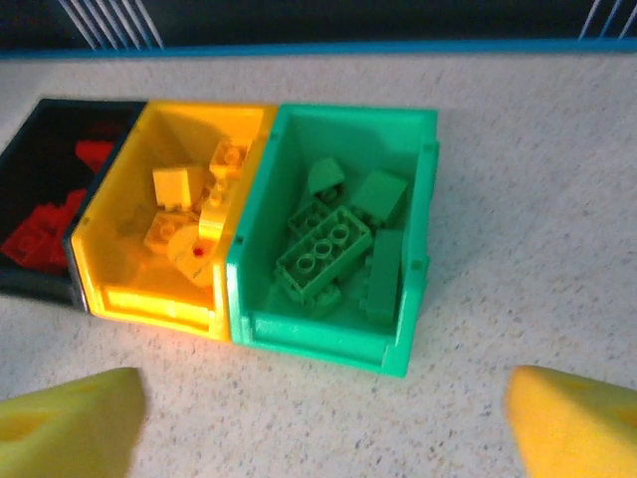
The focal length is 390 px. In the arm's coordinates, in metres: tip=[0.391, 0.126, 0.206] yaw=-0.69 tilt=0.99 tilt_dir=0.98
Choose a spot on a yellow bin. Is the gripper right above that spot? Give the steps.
Yellow bin: pixel (135, 278)
Spot straight below the gripper: (368, 438)
Error right in the picture ~ -0.188 m
Error up in the picture ~ 0.124 m
Picture right, in the arm's axes = (cos(yaw), sin(yaw)) = (cos(-0.69), sin(-0.69)) = (0.771, -0.637)
Picture up, in the arm's axes = (-sin(yaw), cos(yaw)) = (0.637, 0.771)
Move = error right * picture right + error up * picture up = -0.188 * (0.771, -0.637) + 0.124 * (0.637, 0.771) = (-0.066, 0.215) m
Target = tip + move = (0.391, 0.126) + (-0.066, 0.215) = (0.325, 0.341) m
Length of the move = sqrt((-0.066)**2 + 0.215**2) = 0.225 m
Lined up (within 0.02 m)? 0.225 >= 0.02, so no
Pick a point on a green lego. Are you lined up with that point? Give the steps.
Green lego: pixel (325, 178)
Spot straight below the gripper: (368, 438)
Error right in the picture ~ -0.020 m
Error up in the picture ~ 0.189 m
Picture right, in the arm's axes = (cos(yaw), sin(yaw)) = (cos(-0.69), sin(-0.69)) = (0.771, -0.637)
Picture up, in the arm's axes = (-sin(yaw), cos(yaw)) = (0.637, 0.771)
Move = error right * picture right + error up * picture up = -0.020 * (0.771, -0.637) + 0.189 * (0.637, 0.771) = (0.105, 0.158) m
Target = tip + move = (0.391, 0.126) + (0.105, 0.158) = (0.496, 0.284) m
Length of the move = sqrt(0.105**2 + 0.158**2) = 0.190 m
Lined up (within 0.02 m)? 0.190 >= 0.02, so no
